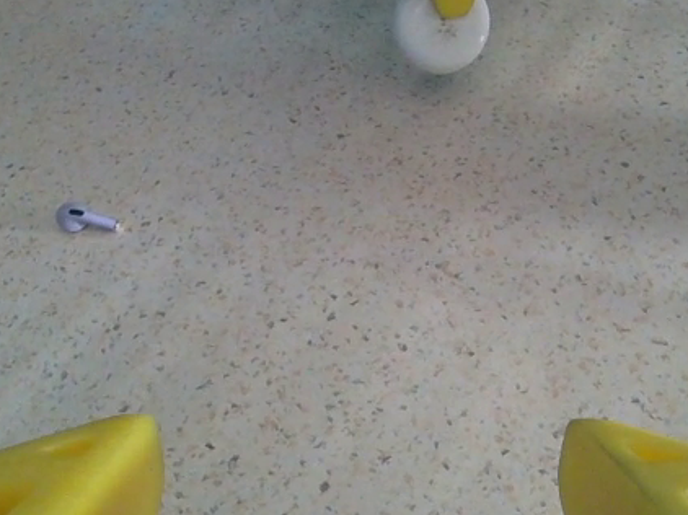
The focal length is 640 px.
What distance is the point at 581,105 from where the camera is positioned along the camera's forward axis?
33.0 centimetres

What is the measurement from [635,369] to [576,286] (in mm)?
42

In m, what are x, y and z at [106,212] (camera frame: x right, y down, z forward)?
(-0.124, -0.024, 0.331)

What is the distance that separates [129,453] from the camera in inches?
3.23

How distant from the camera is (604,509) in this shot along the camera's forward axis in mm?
79

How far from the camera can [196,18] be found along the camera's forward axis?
425 mm

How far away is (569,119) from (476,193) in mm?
70

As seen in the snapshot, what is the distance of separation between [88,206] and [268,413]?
0.160 meters

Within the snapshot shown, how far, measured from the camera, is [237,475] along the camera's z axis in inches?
9.61

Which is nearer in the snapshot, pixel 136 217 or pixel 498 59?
pixel 136 217

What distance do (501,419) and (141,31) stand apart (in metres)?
0.346

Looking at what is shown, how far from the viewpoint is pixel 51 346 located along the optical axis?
288 millimetres

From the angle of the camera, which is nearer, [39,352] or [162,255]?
[39,352]

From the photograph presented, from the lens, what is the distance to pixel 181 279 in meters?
0.300

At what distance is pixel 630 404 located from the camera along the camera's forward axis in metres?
0.238

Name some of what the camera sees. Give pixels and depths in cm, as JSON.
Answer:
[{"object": "earbud", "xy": [79, 219], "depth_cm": 31.7}, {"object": "white case", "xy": [442, 35], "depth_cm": 31.7}]

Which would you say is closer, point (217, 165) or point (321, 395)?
point (321, 395)

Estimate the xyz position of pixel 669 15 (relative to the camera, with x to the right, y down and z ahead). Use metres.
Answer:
(0.193, -0.143, 0.363)
